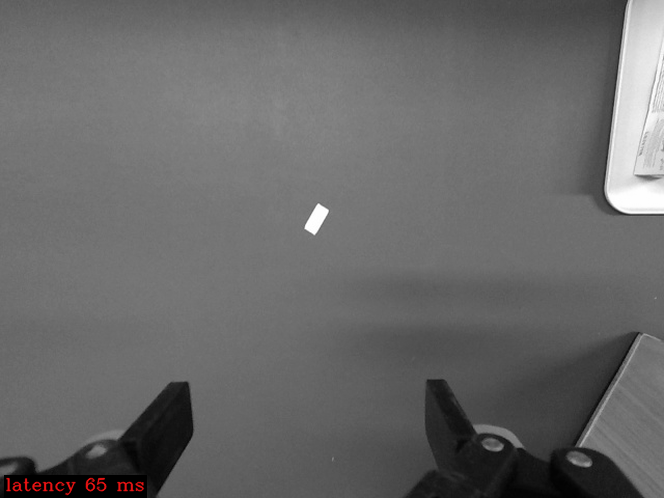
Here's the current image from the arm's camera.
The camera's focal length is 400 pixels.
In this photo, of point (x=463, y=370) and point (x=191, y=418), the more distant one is point (x=463, y=370).
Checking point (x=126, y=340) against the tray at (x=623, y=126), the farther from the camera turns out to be point (x=126, y=340).
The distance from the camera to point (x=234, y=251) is 539 mm.
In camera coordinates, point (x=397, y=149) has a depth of 501 mm.
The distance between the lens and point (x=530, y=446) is 563 mm.
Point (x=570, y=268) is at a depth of 514 mm.
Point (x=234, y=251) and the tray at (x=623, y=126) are 505 mm apart.
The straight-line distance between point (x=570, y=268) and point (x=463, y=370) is 193 mm.
